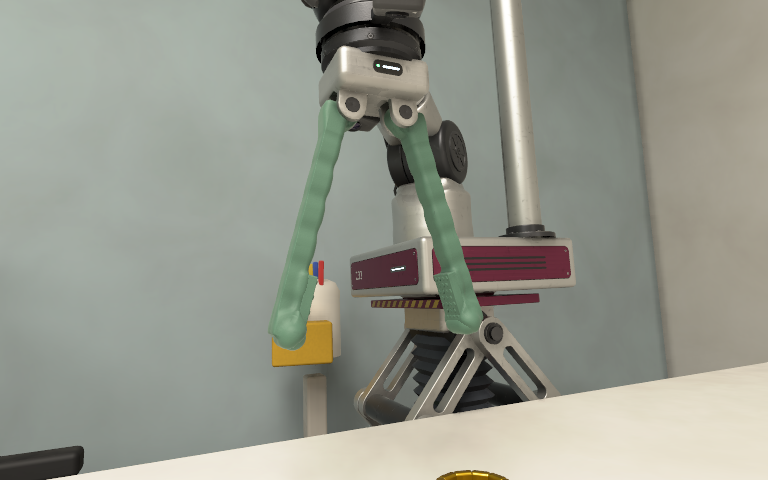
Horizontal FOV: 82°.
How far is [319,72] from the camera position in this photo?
1.43 metres

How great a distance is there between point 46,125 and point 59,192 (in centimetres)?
17.2

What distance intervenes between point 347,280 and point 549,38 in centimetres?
136.8

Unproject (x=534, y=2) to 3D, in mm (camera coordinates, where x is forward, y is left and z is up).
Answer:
(1875, -633, 1000)

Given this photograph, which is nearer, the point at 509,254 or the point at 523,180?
the point at 509,254

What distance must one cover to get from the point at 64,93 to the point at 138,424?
33.67 inches

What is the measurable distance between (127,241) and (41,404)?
41.7 centimetres

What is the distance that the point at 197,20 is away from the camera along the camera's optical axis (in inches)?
50.89

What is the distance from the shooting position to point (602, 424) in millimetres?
467

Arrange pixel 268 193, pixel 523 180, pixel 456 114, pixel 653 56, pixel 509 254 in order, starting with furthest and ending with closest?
pixel 653 56
pixel 456 114
pixel 268 193
pixel 523 180
pixel 509 254

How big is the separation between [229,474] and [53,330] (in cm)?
95.8

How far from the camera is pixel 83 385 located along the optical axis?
107.0cm

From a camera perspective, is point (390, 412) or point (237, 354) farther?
point (237, 354)

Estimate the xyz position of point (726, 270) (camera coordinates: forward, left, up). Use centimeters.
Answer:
(171.5, -131.8, -11.7)

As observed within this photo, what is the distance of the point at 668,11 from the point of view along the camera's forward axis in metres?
1.94

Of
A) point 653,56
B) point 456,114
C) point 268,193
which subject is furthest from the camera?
point 653,56

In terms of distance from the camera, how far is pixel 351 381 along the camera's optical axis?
52.78 inches

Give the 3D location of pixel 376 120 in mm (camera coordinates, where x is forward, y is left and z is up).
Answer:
(308, 5, 83)

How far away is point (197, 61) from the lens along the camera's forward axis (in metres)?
1.28

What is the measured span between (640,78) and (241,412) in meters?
2.16

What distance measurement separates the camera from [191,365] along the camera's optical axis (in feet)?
3.84

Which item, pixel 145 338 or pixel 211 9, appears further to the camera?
pixel 211 9

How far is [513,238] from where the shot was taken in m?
0.67
